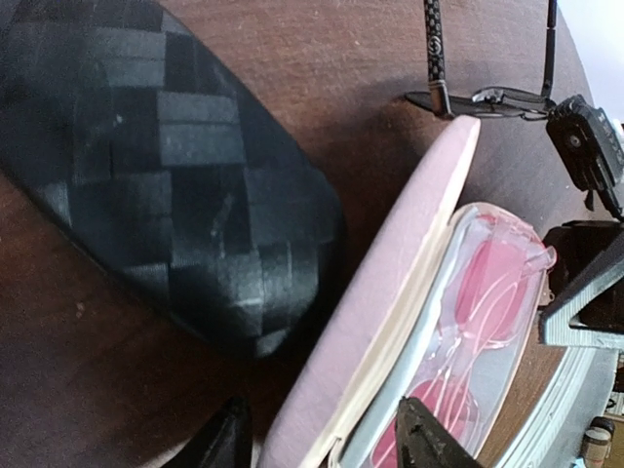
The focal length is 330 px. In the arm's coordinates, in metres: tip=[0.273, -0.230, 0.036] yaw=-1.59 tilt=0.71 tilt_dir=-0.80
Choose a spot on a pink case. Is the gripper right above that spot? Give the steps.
Pink case: pixel (363, 340)
Going straight down, the gripper lands at: (284, 384)
Error right in the image ≈ -0.001 m
Error up in the image ≈ 0.028 m
Image right, in the arm's axes = (cos(yaw), sin(yaw)) = (cos(-1.59), sin(-1.59)) = (-0.019, -1.000)
Image up, in the arm's axes = (-sin(yaw), cos(yaw)) = (1.000, -0.019)
Move = error right × image right + error up × image up = -0.001 × (-0.019, -1.000) + 0.028 × (1.000, -0.019) = (0.028, 0.000) m
New position = tip + move = (0.273, -0.230) + (0.028, 0.000) = (0.301, -0.230) m
Distance to move = √(0.028² + 0.000²) = 0.028 m
Lined up (within 0.02 m)? 0.028 ≥ 0.02, so no
